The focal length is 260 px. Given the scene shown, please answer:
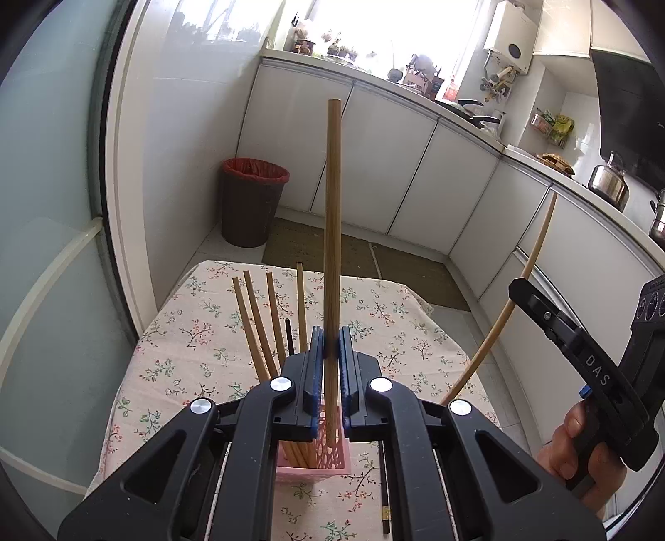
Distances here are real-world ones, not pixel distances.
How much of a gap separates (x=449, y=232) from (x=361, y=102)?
80.1 cm

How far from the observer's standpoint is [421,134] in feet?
3.151

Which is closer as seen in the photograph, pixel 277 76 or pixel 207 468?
pixel 207 468

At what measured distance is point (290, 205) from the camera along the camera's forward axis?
1165 mm

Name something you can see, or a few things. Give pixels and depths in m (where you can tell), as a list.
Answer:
- bench (200, 333): 0.342 m
- chopstick (333, 233)
- pink holder (310, 473): 0.161 m
- black stick (385, 495)

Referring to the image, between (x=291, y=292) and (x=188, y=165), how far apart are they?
0.475 m

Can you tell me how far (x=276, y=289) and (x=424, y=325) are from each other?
0.313 m

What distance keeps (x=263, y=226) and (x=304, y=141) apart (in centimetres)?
40.3

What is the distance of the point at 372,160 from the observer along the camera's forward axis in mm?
1038

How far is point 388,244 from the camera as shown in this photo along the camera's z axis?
1.326 metres

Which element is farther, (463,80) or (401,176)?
(463,80)

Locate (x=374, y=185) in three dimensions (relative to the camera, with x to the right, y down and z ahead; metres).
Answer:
(0.189, -0.396, 1.112)

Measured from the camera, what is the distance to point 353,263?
44.36 inches

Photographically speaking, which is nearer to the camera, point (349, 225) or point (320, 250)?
point (320, 250)

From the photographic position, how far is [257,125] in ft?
3.026

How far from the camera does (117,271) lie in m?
0.229

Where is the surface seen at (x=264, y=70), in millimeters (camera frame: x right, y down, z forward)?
(-276, -817, 773)

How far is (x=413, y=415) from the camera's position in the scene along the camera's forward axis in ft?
0.203
